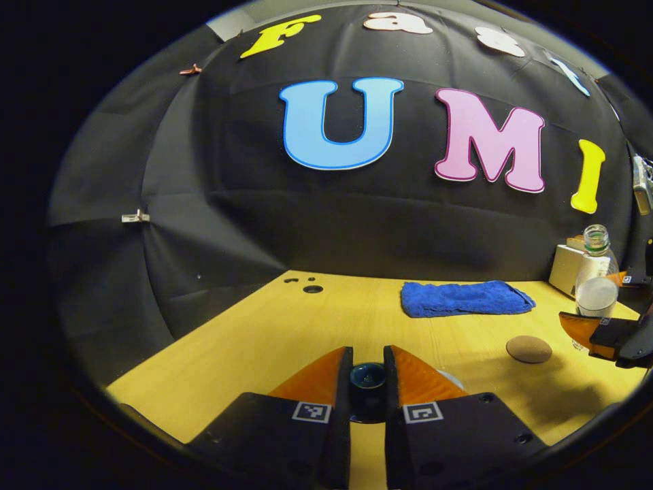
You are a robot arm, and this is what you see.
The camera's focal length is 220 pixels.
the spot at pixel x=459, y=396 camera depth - 6.0 cm
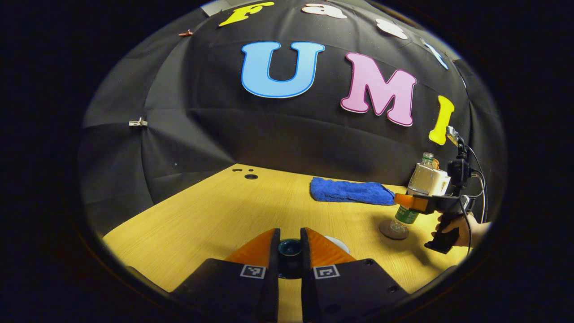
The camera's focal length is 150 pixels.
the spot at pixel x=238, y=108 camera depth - 52.8 cm
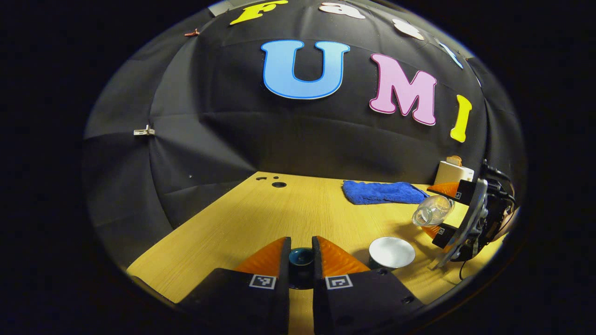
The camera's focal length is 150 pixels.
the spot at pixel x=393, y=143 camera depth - 51.2 cm
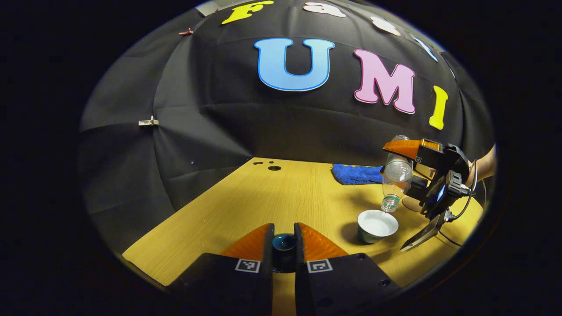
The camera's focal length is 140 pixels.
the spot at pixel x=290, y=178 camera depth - 48.4 cm
